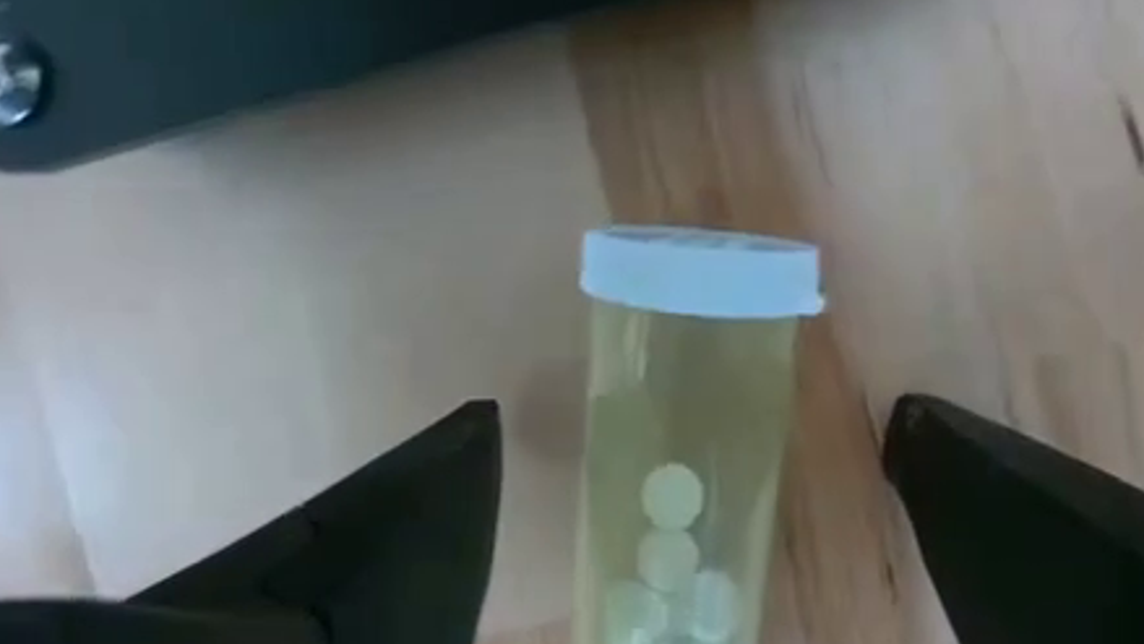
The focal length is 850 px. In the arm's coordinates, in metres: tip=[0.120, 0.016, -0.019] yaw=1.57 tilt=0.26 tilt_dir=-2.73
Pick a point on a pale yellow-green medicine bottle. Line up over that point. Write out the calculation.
Pale yellow-green medicine bottle: at (702, 293)
Where the gripper would land: (703, 437)
Offset right in the picture ≈ 0.000 m
Offset up in the picture ≈ 0.021 m
Picture right, in the arm's axes = (cos(yaw), sin(yaw)) = (cos(1.57), sin(1.57)) = (0.001, 1.000)
Picture up, in the arm's axes = (-sin(yaw), cos(yaw)) = (-1.000, 0.001)
Move = offset right × picture right + offset up × picture up = 0.000 × (0.001, 1.000) + 0.021 × (-1.000, 0.001) = (-0.021, 0.000) m
New position = tip + move = (0.120, 0.016) + (-0.021, 0.000) = (0.099, 0.016) m
Length of the move = √((-0.021)² + 0.000²) = 0.021 m
Lined up to begin with (within 0.02 m)? 0.021 ≥ 0.02, so no
